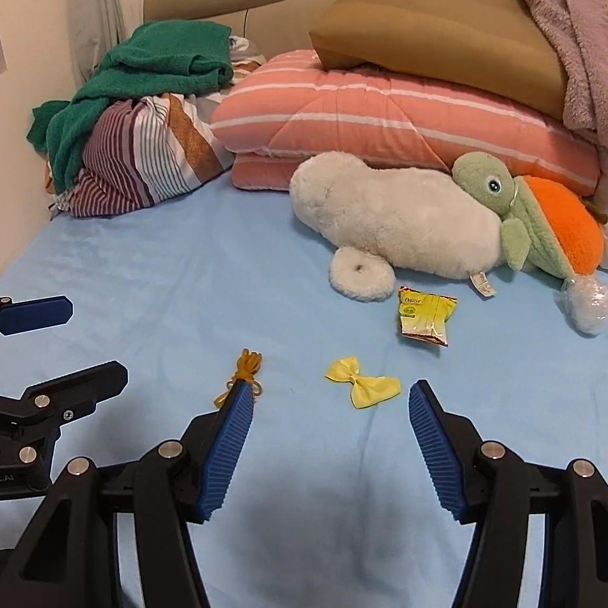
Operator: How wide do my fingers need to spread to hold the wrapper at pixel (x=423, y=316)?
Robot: roughly 5 centimetres
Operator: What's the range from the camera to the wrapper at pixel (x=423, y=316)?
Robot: roughly 32 centimetres
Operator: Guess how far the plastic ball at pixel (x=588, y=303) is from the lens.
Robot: roughly 29 centimetres
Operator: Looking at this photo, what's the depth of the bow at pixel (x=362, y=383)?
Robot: roughly 30 centimetres
